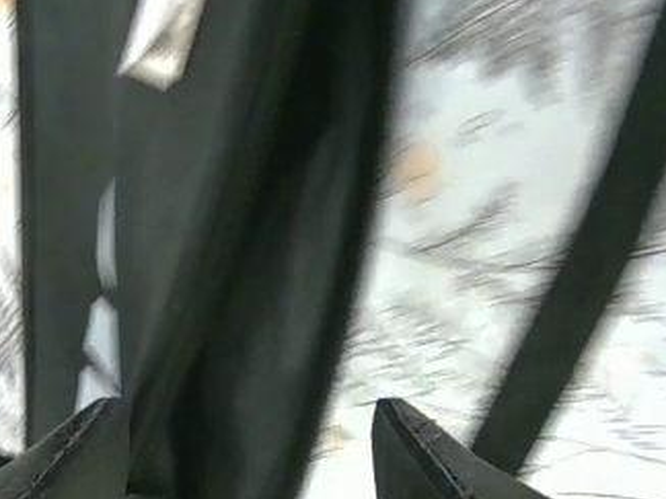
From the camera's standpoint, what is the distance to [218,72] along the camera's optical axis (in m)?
0.20

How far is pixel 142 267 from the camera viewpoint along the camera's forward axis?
223 millimetres

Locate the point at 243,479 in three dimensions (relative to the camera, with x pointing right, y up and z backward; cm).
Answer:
(-3.1, -8.0, -27.3)

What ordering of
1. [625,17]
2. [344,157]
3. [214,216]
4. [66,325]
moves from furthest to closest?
[66,325], [344,157], [214,216], [625,17]

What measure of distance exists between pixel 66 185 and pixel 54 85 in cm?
3.9

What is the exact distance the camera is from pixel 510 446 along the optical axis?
223 millimetres

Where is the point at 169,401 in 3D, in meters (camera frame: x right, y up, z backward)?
(-0.051, -0.047, -0.245)

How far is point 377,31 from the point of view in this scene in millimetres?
230

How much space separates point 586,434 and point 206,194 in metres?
0.12

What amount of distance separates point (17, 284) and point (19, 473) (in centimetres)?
27.7

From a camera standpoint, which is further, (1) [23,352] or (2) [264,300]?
(1) [23,352]

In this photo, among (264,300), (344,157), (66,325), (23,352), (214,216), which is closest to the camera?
(214,216)

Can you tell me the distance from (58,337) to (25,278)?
3.1 centimetres

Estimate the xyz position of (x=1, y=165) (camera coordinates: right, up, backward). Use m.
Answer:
(-0.149, 0.038, -0.353)

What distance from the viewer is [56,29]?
30.7 cm

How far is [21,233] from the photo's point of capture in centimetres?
33.9

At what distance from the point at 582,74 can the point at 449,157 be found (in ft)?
0.13

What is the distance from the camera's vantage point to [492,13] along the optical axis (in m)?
0.21

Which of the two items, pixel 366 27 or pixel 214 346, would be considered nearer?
pixel 366 27

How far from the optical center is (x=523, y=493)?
3.85 inches

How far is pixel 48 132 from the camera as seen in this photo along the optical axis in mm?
319

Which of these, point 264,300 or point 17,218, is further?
point 17,218

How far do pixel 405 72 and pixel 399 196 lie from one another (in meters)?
0.03
